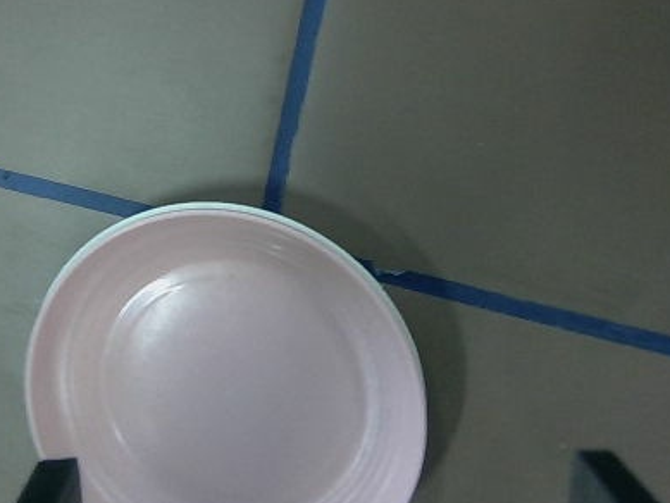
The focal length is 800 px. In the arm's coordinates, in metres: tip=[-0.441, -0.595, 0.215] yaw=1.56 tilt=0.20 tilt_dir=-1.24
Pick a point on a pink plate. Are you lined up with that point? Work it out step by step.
Pink plate: pixel (224, 369)
Going straight down, the gripper lands at: (376, 217)
Offset right in the picture ≈ -0.078 m
Offset up in the picture ≈ -0.082 m
Picture right, in the arm's axes = (cos(yaw), sin(yaw)) = (cos(1.56), sin(1.56)) = (0.011, 1.000)
Picture up, in the arm's axes = (-sin(yaw), cos(yaw)) = (-1.000, 0.011)
Move = offset right × picture right + offset up × picture up = -0.078 × (0.011, 1.000) + (-0.082) × (-1.000, 0.011) = (0.081, -0.079) m
Target = tip + move = (-0.441, -0.595) + (0.081, -0.079) = (-0.360, -0.674) m
Length of the move = √(0.081² + (-0.079)²) = 0.113 m
Lined up (within 0.02 m)? 0.113 ≥ 0.02, so no
